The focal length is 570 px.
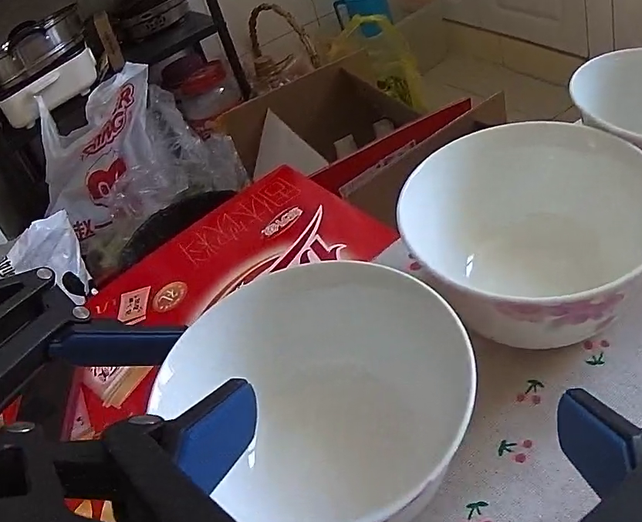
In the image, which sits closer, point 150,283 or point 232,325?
point 232,325

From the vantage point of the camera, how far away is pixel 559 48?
1.334 metres

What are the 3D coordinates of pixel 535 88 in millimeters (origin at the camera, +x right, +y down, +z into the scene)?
(569, -471, 1431)

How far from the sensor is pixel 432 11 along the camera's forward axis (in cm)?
158.5

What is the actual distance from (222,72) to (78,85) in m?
0.380

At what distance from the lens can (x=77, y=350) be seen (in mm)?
202

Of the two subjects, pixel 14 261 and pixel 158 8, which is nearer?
pixel 14 261

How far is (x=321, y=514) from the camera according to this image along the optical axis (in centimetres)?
15.7

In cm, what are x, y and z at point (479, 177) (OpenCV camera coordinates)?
(7.2, -3.8, 25.3)

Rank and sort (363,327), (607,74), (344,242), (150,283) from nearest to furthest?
(363,327), (607,74), (344,242), (150,283)

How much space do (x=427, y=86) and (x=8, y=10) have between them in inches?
47.01

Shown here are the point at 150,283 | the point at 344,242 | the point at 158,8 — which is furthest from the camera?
the point at 158,8

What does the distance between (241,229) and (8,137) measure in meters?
0.849

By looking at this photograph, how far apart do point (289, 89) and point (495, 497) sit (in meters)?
0.906

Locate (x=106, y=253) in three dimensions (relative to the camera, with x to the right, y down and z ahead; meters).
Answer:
(-0.420, -0.014, 1.072)

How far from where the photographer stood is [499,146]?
0.825 ft

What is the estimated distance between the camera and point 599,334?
0.219m

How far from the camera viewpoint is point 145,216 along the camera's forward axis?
3.289ft

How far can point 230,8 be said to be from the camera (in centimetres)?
155.1

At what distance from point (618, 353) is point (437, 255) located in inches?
3.38

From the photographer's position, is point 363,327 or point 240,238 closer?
point 363,327

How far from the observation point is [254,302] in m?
0.204

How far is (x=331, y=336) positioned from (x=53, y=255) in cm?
60.0
